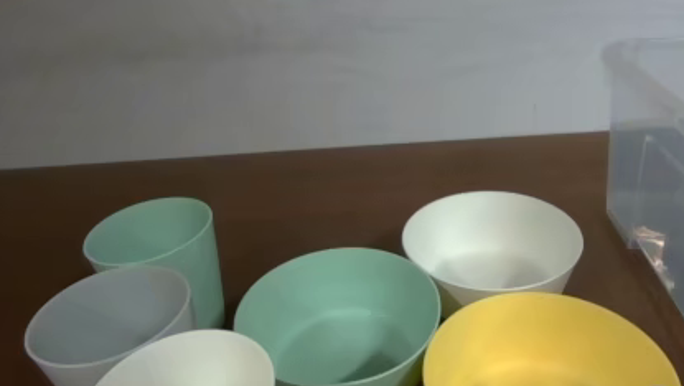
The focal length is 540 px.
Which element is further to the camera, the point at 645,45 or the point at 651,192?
the point at 645,45

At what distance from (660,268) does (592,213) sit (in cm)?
9.7

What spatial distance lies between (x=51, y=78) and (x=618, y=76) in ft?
1.92

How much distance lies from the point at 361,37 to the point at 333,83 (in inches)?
2.31

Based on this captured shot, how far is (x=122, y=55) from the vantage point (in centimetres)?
61.2

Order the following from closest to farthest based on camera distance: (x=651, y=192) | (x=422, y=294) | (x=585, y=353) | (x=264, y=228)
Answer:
1. (x=585, y=353)
2. (x=422, y=294)
3. (x=651, y=192)
4. (x=264, y=228)

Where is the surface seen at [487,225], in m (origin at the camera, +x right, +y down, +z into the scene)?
(0.113, 0.025, 0.406)

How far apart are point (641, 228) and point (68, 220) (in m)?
0.52

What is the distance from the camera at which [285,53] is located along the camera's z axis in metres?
0.59

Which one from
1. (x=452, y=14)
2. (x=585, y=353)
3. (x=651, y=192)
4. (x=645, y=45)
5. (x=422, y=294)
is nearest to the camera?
(x=585, y=353)

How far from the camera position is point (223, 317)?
1.232 feet

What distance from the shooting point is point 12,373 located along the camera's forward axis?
36.4cm

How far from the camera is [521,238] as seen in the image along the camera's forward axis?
0.40 meters

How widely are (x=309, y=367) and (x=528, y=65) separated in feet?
1.34

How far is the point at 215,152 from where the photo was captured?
2.147ft

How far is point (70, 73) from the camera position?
0.63m

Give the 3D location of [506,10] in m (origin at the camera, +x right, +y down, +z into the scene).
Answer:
(0.170, -0.186, 0.549)

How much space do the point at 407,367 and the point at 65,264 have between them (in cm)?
34.5

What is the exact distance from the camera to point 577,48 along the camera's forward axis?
557mm

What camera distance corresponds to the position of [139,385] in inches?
9.41

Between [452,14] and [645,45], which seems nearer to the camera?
[645,45]

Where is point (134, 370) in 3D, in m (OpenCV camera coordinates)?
(-0.091, 0.078, 0.237)

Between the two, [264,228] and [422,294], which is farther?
[264,228]
